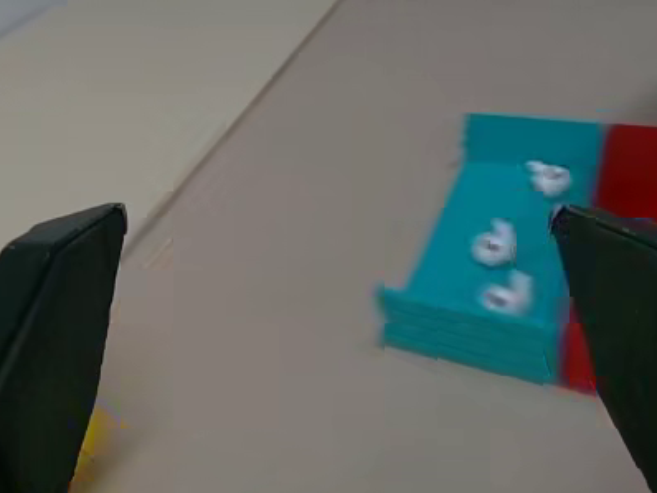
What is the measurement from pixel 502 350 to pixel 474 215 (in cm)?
9.8

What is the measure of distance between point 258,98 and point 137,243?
171 mm

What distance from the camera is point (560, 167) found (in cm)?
33.8

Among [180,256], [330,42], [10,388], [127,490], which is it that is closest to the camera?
[10,388]

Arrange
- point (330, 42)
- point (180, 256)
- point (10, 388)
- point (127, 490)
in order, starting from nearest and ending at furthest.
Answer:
point (10, 388) → point (127, 490) → point (180, 256) → point (330, 42)

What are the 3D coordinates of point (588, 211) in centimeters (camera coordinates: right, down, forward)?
(3.8, -0.5, 9.7)

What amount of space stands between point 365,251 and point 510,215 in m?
0.074

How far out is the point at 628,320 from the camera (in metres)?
0.087

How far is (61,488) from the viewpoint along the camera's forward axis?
7.4 cm

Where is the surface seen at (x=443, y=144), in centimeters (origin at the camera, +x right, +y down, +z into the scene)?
(6.7, -6.1, 38.8)

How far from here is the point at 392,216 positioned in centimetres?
34.2

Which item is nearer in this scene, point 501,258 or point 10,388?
point 10,388

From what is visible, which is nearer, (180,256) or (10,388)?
(10,388)

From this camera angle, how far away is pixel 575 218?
0.321ft

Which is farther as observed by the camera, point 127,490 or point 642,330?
point 127,490

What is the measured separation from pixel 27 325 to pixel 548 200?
30.5cm

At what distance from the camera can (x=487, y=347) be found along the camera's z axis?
0.835 ft

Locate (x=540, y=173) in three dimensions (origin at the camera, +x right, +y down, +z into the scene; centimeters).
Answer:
(10.8, -3.8, 33.9)

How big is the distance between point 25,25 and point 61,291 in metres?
0.758

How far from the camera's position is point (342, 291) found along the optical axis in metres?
0.306

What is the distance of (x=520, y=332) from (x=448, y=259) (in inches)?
2.82

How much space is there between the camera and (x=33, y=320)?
0.215 ft

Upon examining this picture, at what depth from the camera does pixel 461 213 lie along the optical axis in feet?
1.101
